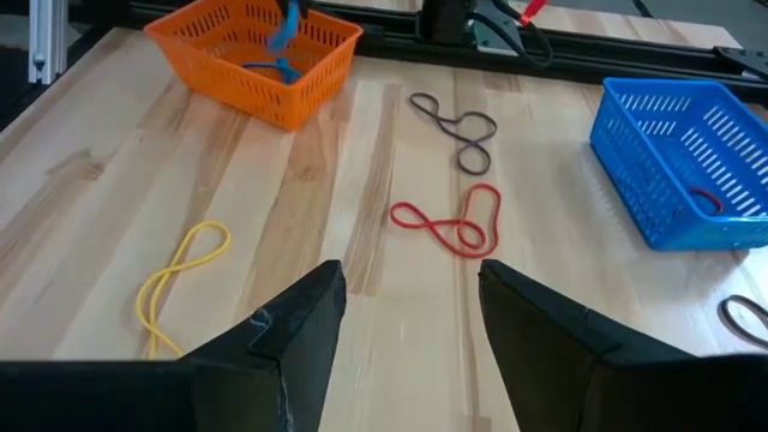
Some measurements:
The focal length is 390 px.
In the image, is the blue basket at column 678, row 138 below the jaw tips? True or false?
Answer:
False.
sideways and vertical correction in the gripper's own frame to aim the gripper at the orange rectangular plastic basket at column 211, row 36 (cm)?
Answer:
left: 17.6, up: 8.4
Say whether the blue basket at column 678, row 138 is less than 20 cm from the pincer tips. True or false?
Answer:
False.
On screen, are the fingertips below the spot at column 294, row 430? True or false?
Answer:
False.
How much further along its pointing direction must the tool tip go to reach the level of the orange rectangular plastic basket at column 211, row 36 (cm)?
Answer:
31.5
